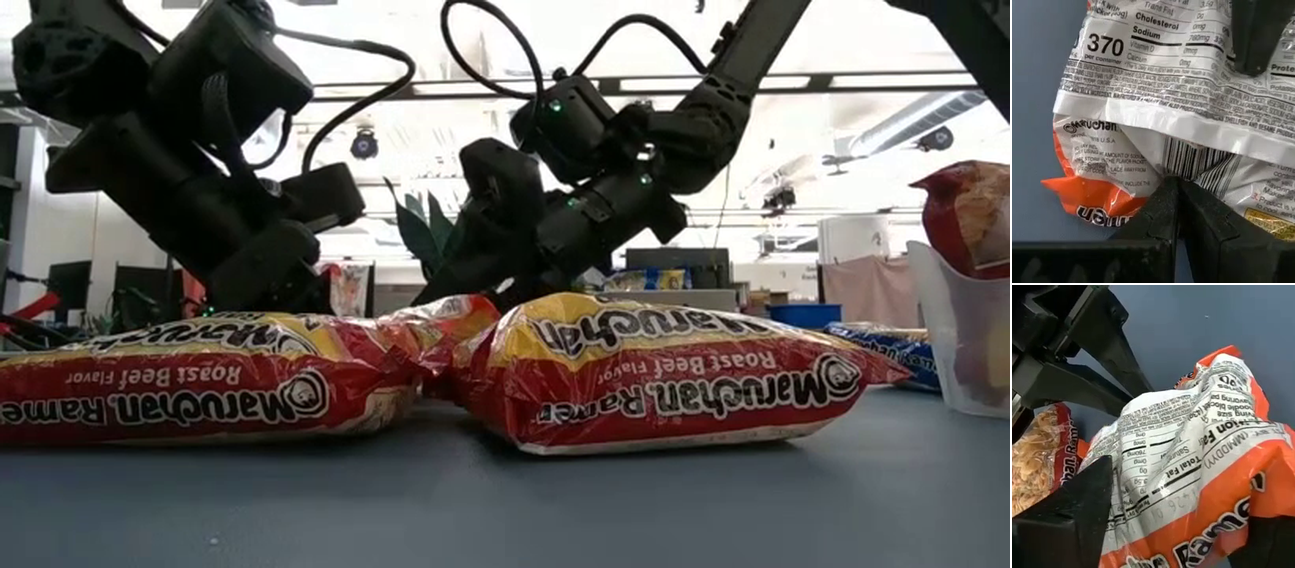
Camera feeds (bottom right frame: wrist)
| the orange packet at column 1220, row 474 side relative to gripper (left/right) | right |
